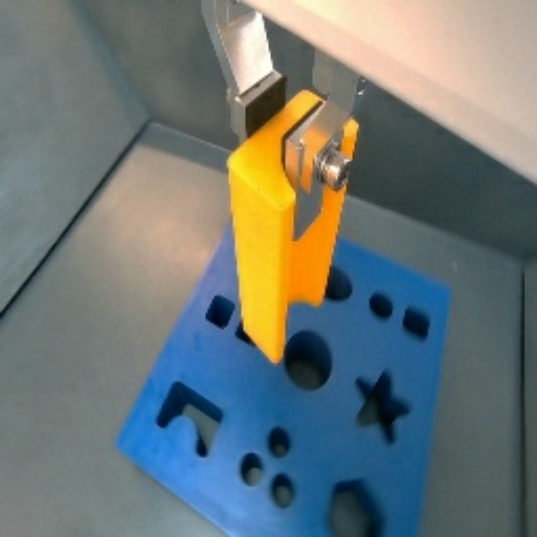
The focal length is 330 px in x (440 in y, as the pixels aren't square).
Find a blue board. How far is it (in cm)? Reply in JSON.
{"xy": [332, 437], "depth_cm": 26.0}
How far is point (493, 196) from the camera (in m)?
0.361
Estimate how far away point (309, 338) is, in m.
0.309
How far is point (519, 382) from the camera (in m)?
0.323
